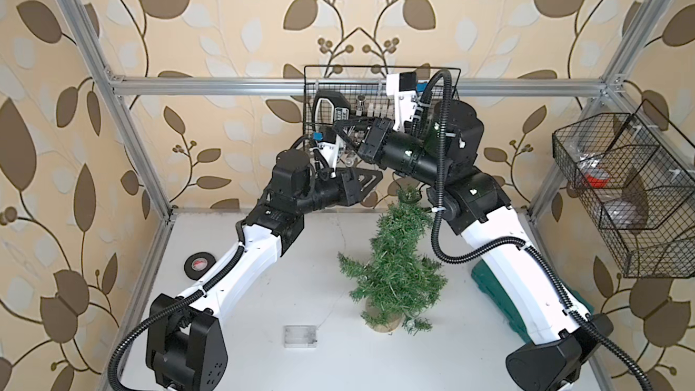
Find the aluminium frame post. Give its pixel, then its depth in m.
(152, 197), 1.202 m
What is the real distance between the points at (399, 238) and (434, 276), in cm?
15.6
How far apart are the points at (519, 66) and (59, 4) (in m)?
1.013
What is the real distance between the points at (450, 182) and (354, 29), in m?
0.504
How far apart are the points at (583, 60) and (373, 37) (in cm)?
49.8
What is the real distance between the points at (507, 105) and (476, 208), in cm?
62.3
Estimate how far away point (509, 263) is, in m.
0.504
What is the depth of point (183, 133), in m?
1.061
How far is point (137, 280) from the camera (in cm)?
112.9
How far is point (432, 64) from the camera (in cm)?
90.9
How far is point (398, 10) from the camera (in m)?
0.822
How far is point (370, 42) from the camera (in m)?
0.876
